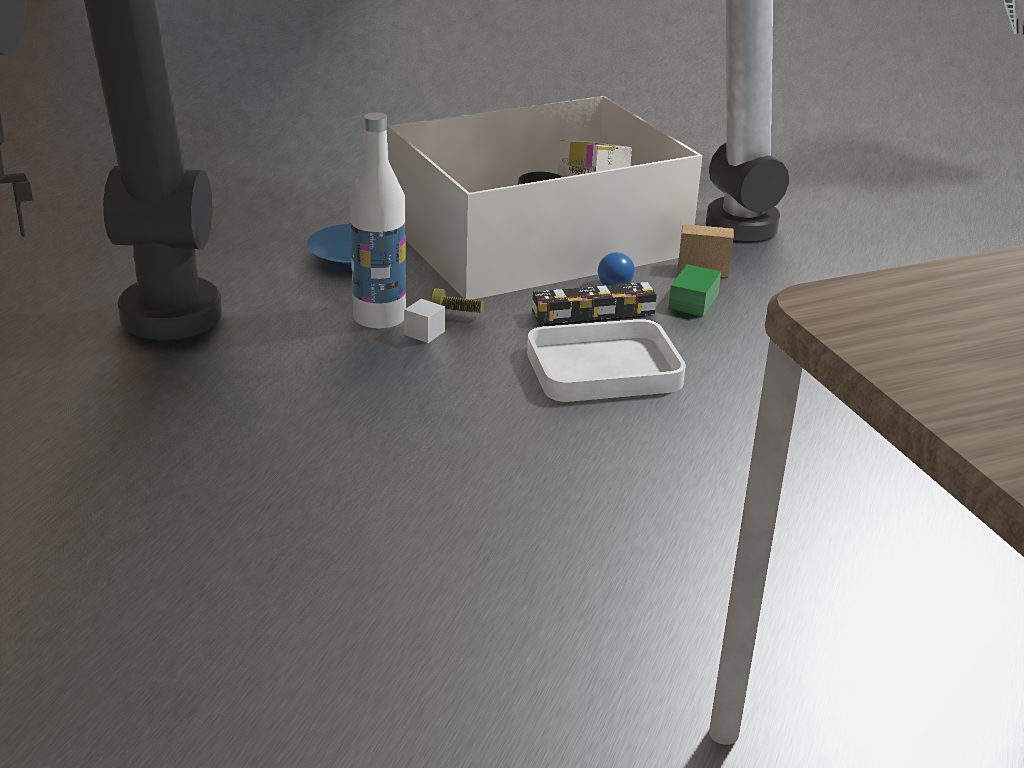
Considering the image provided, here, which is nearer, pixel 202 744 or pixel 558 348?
pixel 202 744

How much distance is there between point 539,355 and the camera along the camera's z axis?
1757 millimetres

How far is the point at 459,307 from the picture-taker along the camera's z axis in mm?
1892

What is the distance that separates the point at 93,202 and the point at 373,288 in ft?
2.153

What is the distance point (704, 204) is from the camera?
7.512 feet

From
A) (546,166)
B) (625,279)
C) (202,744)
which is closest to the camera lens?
(202,744)

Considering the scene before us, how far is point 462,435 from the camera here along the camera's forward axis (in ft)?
5.375

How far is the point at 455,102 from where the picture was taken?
8.862 feet

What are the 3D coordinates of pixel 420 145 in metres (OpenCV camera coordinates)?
(-0.148, -0.387, 2.127)

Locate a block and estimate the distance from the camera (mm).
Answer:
(694,290), 1916 mm

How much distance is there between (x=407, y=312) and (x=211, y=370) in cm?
28.0

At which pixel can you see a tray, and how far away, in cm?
(605,360), 180.5 cm

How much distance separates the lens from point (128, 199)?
1.734 m

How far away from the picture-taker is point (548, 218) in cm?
194.6

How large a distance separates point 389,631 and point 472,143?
1065mm

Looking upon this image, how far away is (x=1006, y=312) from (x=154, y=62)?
3.570 feet

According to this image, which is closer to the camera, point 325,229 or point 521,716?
point 521,716

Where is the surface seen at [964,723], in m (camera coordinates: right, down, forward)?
(0.430, 0.322, 1.244)

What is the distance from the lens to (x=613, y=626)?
1344mm
